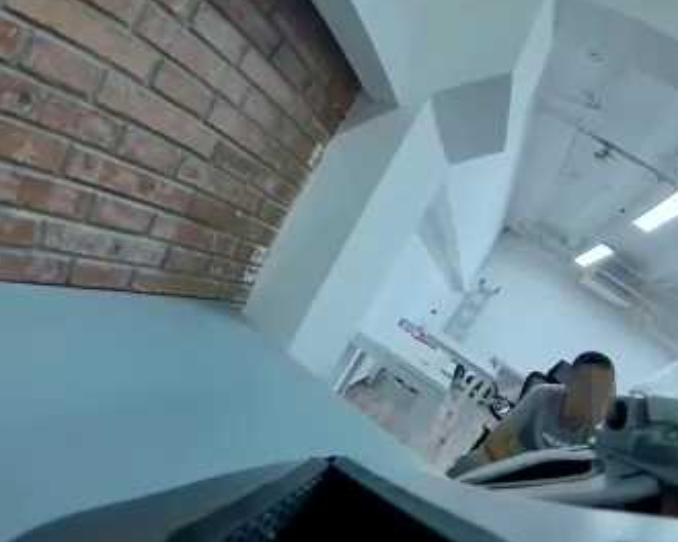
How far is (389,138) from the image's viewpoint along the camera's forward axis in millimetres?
751

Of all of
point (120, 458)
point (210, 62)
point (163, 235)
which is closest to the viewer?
point (120, 458)

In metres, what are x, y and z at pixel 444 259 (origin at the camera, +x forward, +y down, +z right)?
(2.946, -0.121, 1.027)

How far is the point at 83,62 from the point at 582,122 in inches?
131.73

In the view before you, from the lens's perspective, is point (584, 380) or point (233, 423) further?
point (584, 380)

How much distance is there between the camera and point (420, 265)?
7.664ft

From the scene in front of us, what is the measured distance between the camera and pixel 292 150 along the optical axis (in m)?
0.731

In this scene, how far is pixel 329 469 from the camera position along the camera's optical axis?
0.091 m

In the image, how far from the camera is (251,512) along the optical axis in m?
0.058

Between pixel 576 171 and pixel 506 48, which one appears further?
pixel 576 171

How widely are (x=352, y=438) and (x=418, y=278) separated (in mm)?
2078

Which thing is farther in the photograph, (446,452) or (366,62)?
(446,452)

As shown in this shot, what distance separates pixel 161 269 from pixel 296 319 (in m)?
0.345

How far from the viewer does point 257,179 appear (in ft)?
2.249

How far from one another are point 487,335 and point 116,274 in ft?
18.213

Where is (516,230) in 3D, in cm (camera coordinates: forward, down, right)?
(485.9, -72.2, 298.0)

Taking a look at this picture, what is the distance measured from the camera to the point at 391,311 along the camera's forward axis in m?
2.309

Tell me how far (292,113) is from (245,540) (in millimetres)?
752

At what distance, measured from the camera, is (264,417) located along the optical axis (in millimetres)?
434

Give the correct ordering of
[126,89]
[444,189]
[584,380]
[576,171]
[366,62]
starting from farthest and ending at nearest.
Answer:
[576,171], [444,189], [584,380], [366,62], [126,89]

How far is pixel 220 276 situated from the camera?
28.88 inches

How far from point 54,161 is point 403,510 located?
546 mm

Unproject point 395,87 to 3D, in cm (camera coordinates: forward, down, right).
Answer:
(69.2, -44.1, 13.5)
